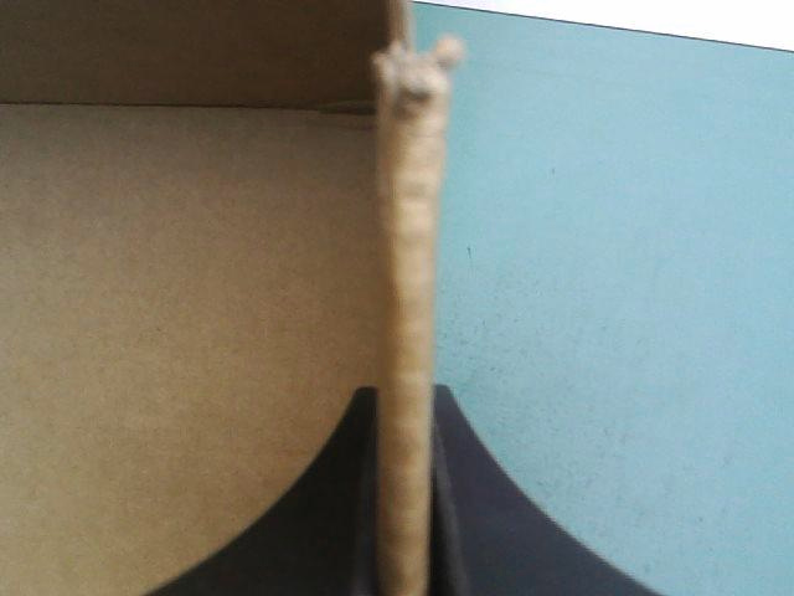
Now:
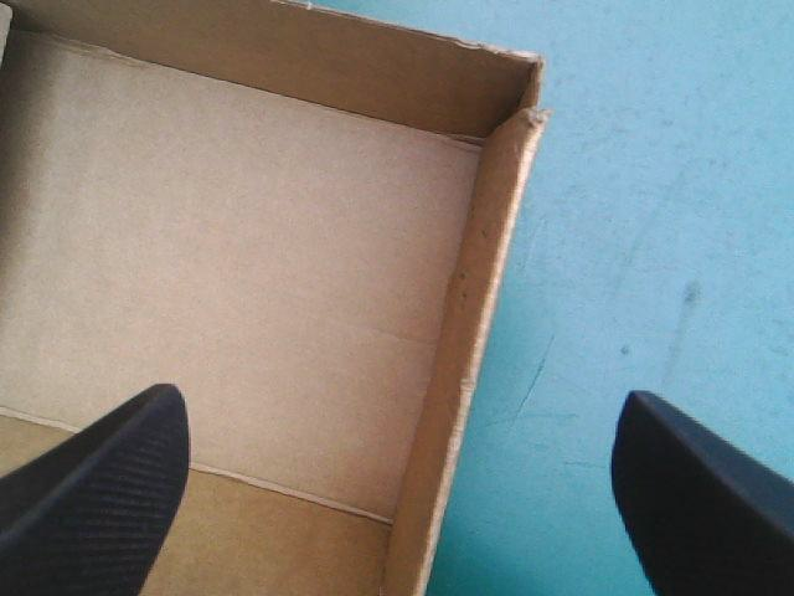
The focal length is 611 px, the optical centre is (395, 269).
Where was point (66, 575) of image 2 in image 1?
on the gripper
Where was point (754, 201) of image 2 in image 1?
[521, 397]
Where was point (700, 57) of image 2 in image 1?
[485, 305]
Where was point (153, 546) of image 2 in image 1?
on the gripper
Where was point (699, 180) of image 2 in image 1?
[485, 381]
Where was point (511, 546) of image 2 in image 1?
out of view
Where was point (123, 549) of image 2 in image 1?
on the gripper
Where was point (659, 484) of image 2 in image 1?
on the gripper
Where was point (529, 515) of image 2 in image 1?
out of view
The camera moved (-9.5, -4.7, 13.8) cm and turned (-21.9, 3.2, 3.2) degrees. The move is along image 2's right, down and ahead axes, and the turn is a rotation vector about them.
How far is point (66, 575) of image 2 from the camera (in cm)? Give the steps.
Match in image 1: it moves with the camera, so can't triangulate
Depth by eye ≈ 8.1 cm
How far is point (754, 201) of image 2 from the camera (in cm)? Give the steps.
Match in image 1: (521, 397)
Lens distortion: small
Without the rotation = (521, 397) rotated by (21.9, -3.2, -3.2) degrees = (485, 154)
Shift in x = 485 - 754 = -269 px
Pixels from centre = 485 - 395 = 90 px
Depth = (focal length × move right - pixels from centre × move ahead) / shift = (611 × (-9.5) - 90 × 13.8) / (-269) = (-5804.5 - 1242) / (-269) = -7046.5 / (-269) = 26.2 cm
